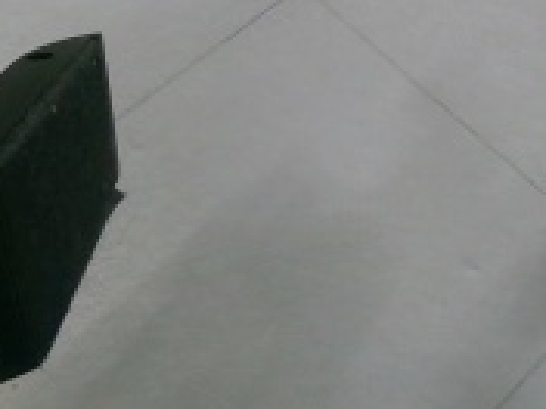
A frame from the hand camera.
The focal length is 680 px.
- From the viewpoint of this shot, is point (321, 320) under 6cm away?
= No.
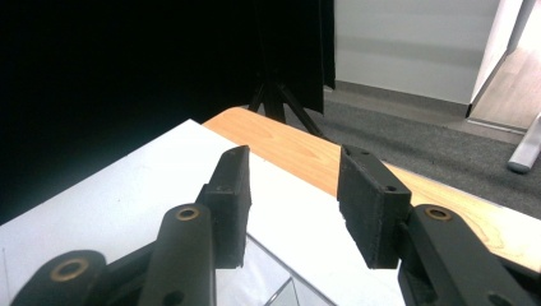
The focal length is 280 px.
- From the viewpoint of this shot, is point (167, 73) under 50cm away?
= No.
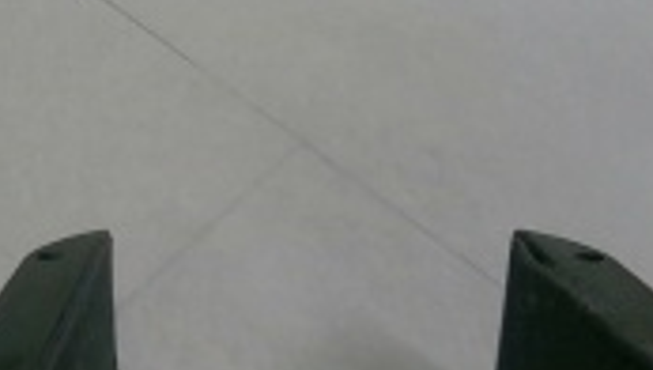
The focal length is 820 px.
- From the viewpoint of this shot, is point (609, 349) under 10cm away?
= Yes.
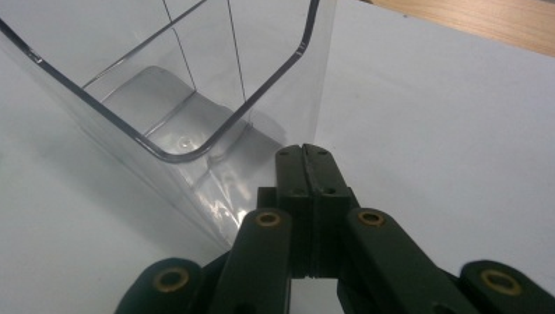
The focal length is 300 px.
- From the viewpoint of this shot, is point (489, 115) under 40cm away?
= Yes.
